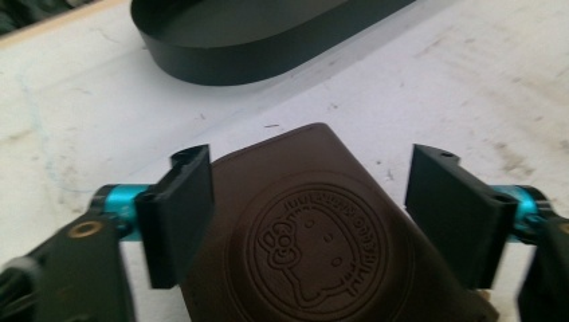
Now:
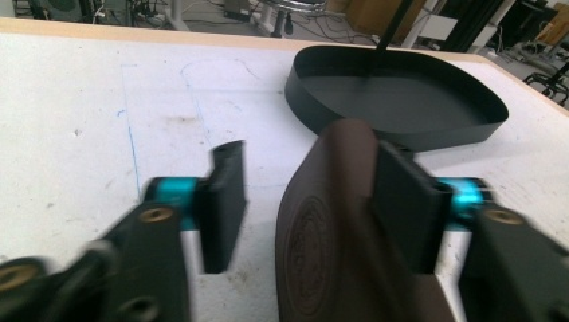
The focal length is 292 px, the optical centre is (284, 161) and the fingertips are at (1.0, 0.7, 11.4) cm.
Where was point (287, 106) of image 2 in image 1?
[153, 62]
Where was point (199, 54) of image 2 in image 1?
[44, 44]
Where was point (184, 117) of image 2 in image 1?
[15, 134]
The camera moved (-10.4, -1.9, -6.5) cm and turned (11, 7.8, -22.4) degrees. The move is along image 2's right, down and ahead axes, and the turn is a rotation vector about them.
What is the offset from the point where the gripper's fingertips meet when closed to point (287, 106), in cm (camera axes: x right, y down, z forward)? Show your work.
In image 1: (153, 62)
Lens distortion: small
Corrected for the turn = (153, 62) rotated by (-11, -7.8, 22.4) degrees = (151, 67)
Parallax in x = 151 - 287 = -136 px
Pixels from centre = 151 - 284 = -133 px
Depth = (focal length * move right - pixels from centre * move ahead) / parallax = (292 * (-10.4) - (-133) * (-6.5)) / (-136) = (-3036.8 - 864.5) / (-136) = -3901.3 / (-136) = 28.7 cm
Right of the camera = (x - centre x) * depth / focal length = (287 - 284) * 28.7 / 292 = 0.3 cm
Down from the camera = (y - centre y) * depth / focal length = (106 - 161) * 28.7 / 292 = -5.4 cm
From the fingertips = (right, down, depth) - fingertips = (0.3, -5.4, 28.7) - (1.0, 0.7, 11.4) = (-0.7, -6.1, 17.3) cm
Would closing now pinch that exact spot? no
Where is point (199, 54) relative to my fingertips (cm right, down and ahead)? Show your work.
In image 1: (44, 44)
Lens distortion: small
Corrected for the turn = (44, 44) rotated by (-11, -7.8, 22.4) degrees = (53, 5)
Parallax in x = 53 - 199 = -146 px
Pixels from centre = 53 - 284 = -231 px
Depth = (focal length * move right - pixels from centre * move ahead) / parallax = (292 * (-10.4) - (-231) * (-6.5)) / (-146) = (-3036.8 - 1501.5) / (-146) = -4538.3 / (-146) = 31.1 cm
Right of the camera = (x - centre x) * depth / focal length = (199 - 284) * 31.1 / 292 = -9.1 cm
Down from the camera = (y - centre y) * depth / focal length = (54 - 161) * 31.1 / 292 = -11.4 cm
From the fingertips = (right, down, depth) - fingertips = (-9.1, -11.4, 31.1) - (1.0, 0.7, 11.4) = (-10.1, -12.1, 19.7) cm
Would closing now pinch that exact spot? no
